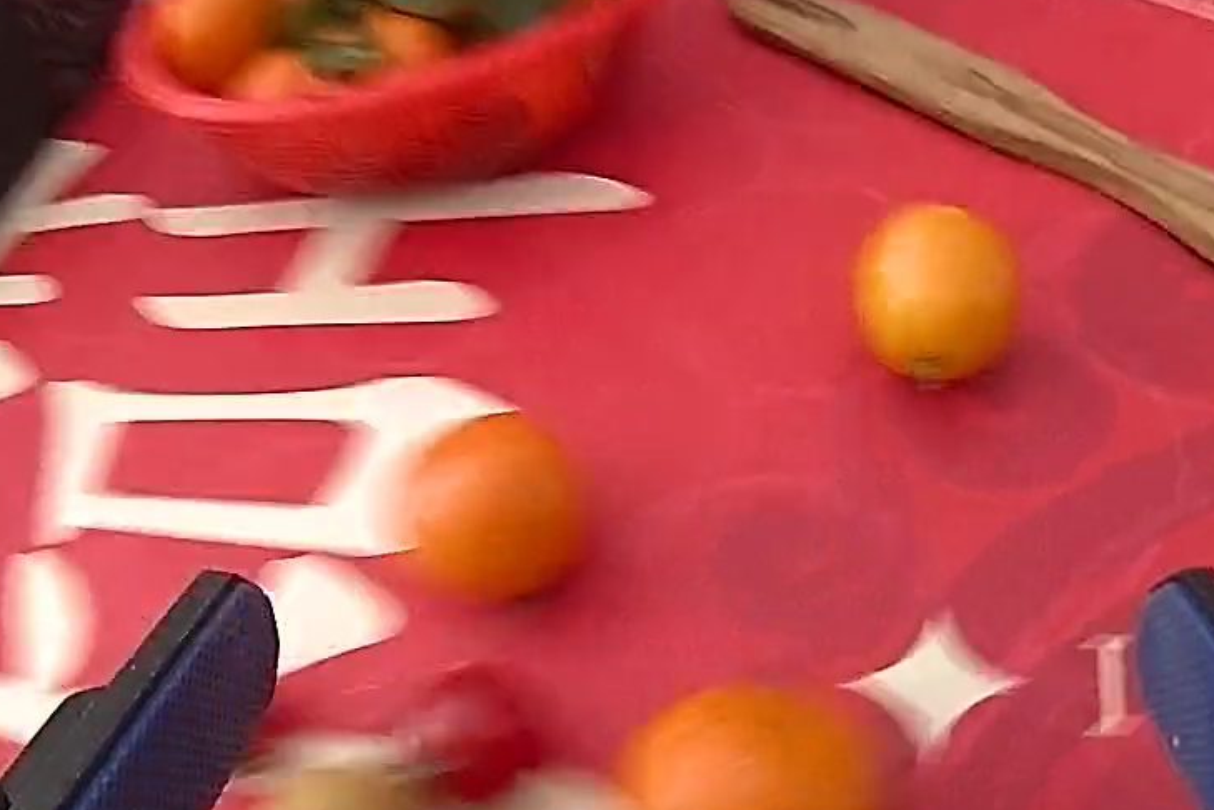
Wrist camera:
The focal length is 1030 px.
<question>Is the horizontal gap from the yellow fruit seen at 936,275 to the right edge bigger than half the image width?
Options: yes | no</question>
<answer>no</answer>
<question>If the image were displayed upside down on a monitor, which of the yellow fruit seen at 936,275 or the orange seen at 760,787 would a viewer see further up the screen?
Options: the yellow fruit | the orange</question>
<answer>the orange</answer>
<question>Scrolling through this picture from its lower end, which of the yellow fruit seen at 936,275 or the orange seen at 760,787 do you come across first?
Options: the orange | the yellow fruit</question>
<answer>the orange</answer>
